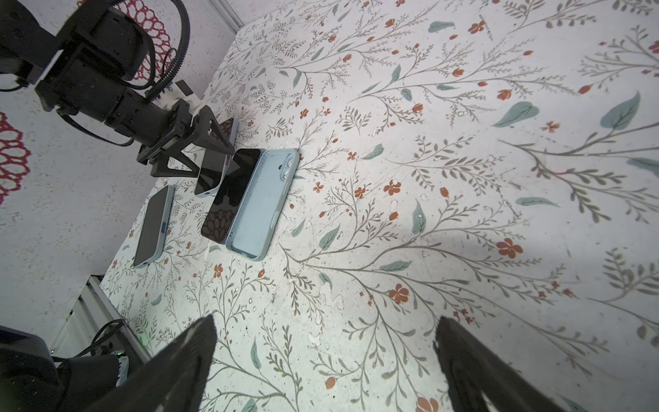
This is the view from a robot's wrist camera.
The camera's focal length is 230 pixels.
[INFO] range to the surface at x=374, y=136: 275 millimeters
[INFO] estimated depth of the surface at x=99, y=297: 463 millimeters
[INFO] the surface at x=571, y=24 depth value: 211 millimeters
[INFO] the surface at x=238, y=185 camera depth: 358 millimeters
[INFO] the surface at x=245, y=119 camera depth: 444 millimeters
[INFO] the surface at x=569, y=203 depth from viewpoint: 164 millimeters
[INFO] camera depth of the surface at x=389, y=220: 225 millimeters
